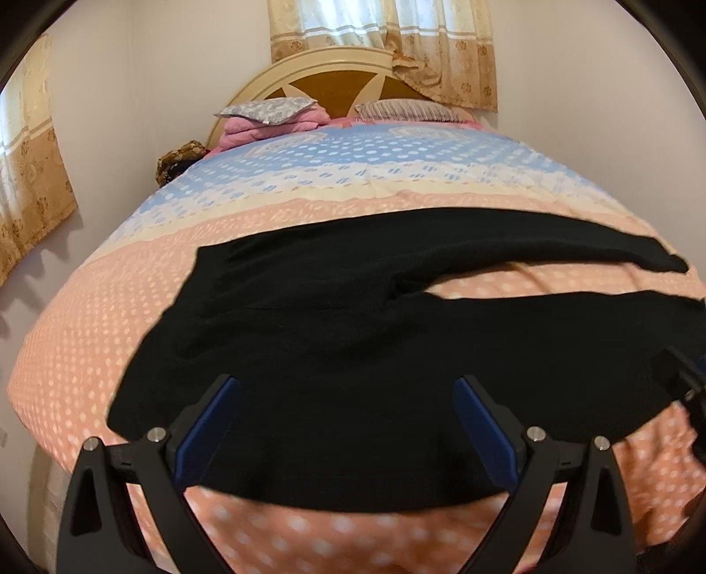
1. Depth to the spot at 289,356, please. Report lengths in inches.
7.3 inches
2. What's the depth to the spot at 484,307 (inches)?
7.6 inches
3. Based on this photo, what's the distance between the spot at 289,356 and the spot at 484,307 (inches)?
6.0 inches
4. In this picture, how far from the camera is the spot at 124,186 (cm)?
120.9 centimetres
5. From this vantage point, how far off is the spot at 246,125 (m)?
1.089 metres
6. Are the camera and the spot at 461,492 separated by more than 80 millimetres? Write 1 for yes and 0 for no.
1
